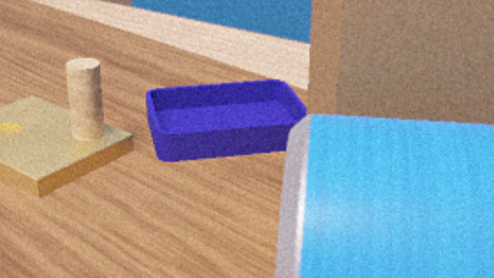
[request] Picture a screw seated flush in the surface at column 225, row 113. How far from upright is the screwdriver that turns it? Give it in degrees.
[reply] 1°.
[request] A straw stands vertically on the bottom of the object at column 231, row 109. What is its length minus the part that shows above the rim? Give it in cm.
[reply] 1 cm.
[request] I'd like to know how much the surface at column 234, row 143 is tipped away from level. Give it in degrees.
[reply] 90°.
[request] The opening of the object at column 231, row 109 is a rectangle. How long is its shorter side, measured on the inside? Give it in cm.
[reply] 5 cm.
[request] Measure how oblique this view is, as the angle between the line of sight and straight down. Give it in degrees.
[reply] 64°.
